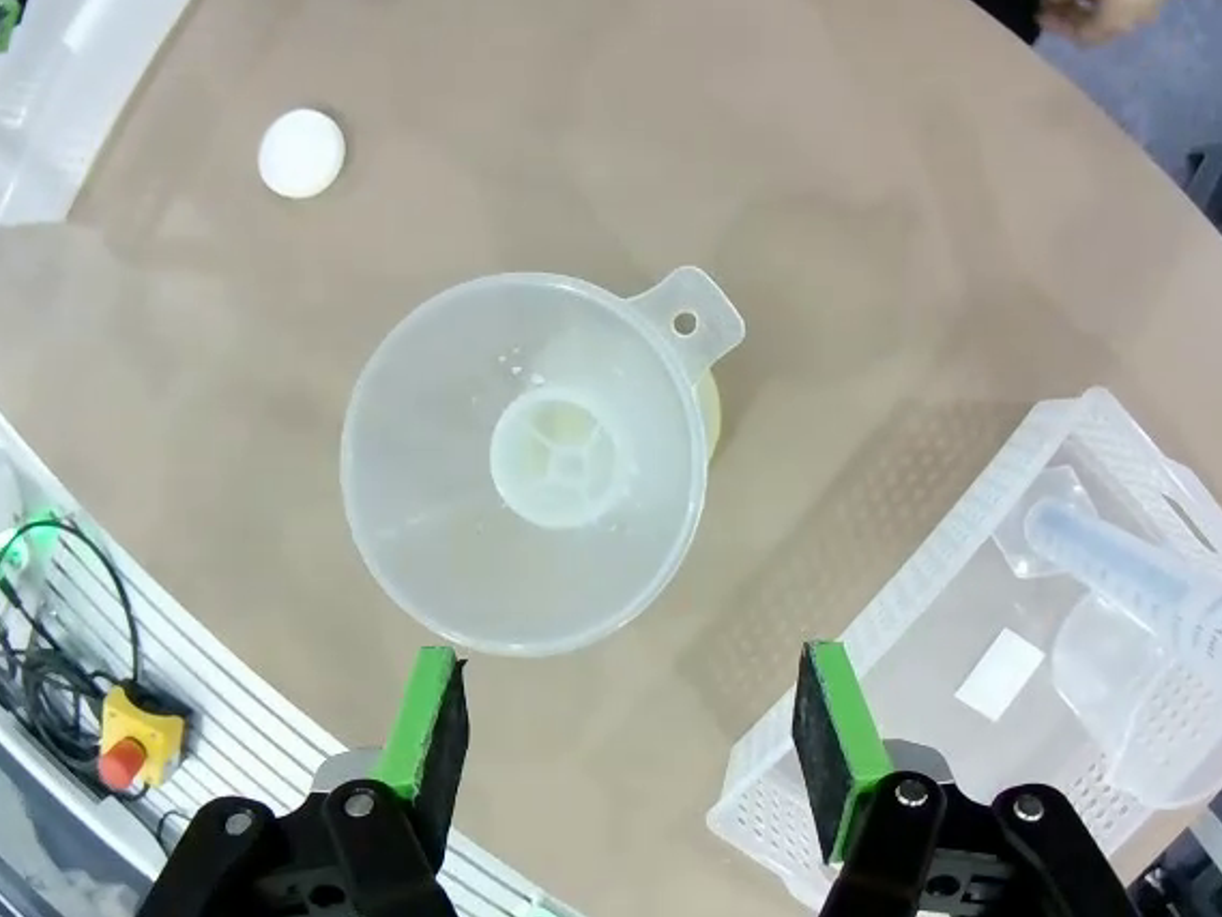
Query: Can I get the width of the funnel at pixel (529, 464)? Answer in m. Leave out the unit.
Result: 0.097
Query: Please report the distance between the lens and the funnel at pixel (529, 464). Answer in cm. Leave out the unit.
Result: 25.1
